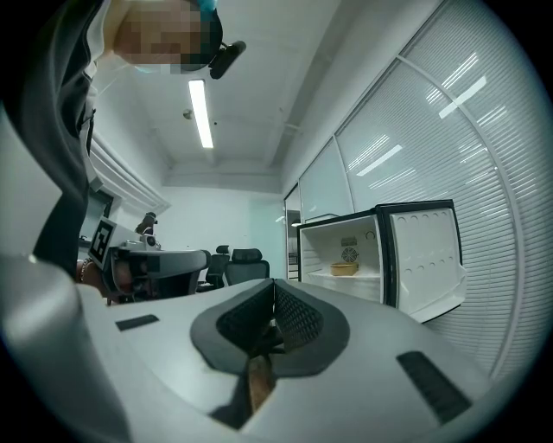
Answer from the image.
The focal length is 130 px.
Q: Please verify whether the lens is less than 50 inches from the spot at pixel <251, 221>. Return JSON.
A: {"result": false}
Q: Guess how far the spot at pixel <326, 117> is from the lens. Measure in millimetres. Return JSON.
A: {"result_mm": 1484}
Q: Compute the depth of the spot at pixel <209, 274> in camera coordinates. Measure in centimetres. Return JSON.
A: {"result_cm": 202.8}
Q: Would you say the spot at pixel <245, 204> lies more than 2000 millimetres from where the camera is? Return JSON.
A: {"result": true}
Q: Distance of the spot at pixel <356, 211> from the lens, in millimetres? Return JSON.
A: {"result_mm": 1083}
